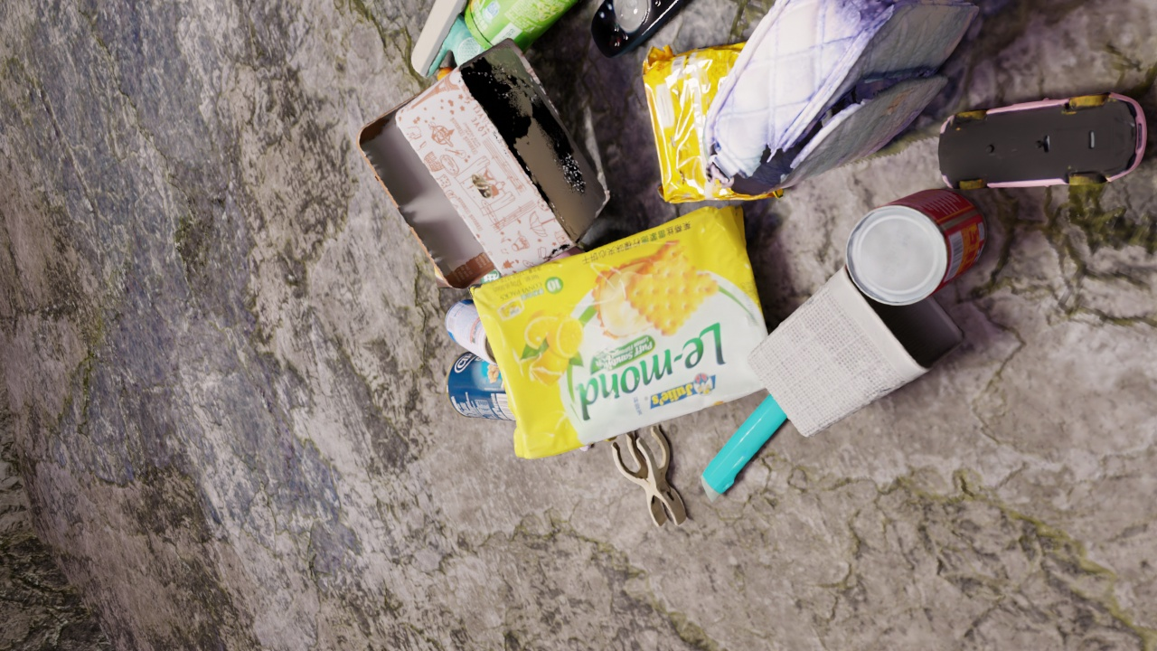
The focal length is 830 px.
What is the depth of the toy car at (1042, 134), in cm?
52.6
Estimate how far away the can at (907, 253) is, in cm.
55.9
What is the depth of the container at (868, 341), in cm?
61.5
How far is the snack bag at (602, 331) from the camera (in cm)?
69.7
